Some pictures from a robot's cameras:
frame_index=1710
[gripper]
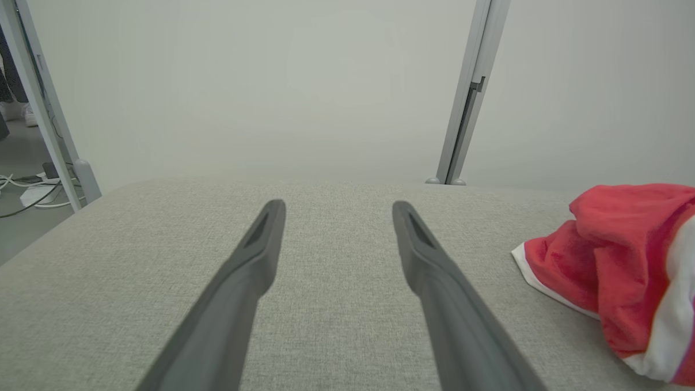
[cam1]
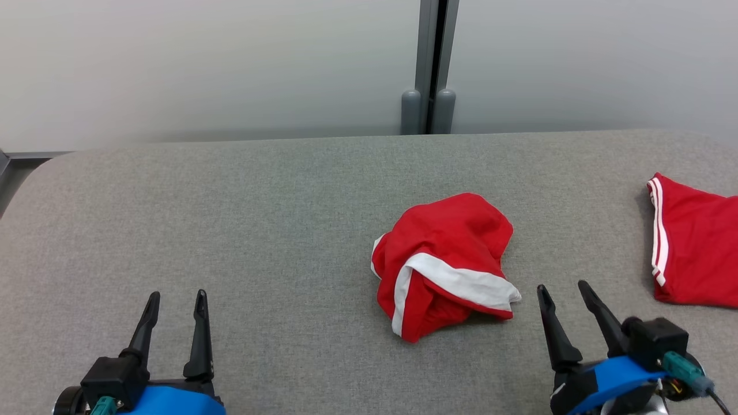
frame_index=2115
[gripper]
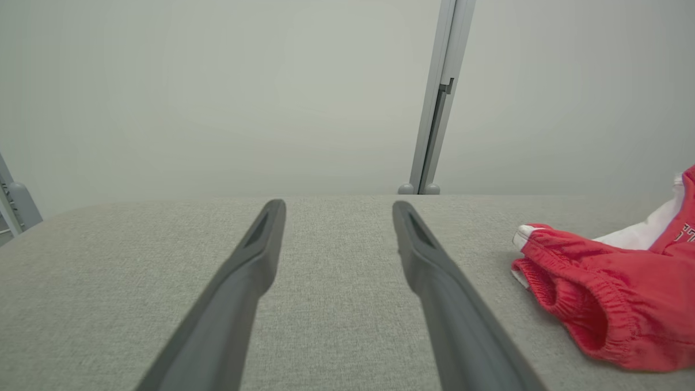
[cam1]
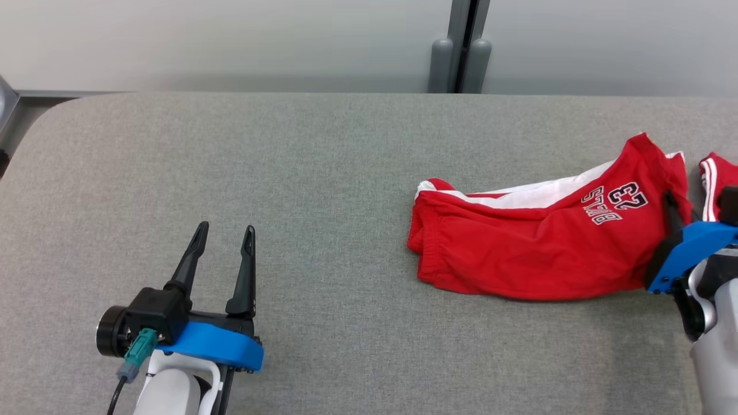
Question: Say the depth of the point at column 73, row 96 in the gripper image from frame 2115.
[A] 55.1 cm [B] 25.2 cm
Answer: A

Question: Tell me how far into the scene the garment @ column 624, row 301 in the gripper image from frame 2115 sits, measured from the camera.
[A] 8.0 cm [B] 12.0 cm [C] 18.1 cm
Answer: C

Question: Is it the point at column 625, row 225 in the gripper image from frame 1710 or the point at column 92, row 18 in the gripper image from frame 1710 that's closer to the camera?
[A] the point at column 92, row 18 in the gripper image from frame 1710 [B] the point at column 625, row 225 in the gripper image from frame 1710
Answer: B

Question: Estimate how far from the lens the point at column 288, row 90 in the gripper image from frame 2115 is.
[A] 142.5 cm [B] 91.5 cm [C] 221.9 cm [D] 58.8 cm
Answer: D

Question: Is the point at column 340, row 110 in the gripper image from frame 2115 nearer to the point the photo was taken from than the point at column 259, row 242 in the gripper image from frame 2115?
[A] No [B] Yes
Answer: A

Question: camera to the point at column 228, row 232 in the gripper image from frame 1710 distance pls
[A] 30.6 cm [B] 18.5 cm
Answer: A

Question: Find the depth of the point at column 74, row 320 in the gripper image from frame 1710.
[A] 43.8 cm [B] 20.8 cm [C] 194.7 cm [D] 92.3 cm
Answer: B

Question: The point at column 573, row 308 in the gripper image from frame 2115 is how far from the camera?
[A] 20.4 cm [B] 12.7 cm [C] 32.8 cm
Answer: A

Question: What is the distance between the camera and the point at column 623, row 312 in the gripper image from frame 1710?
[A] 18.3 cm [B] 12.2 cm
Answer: A

